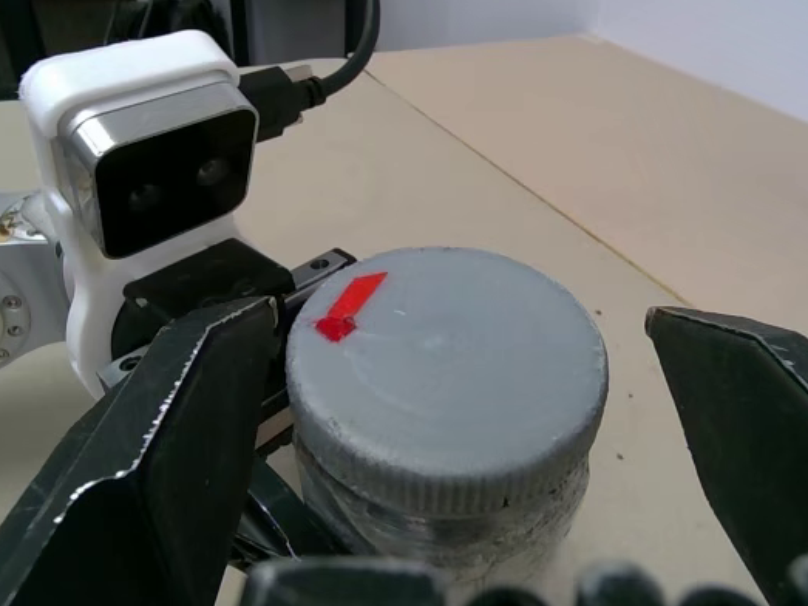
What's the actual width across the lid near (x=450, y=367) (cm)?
Something like 4.8 cm.
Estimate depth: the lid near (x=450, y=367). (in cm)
Looks like 9.2 cm.
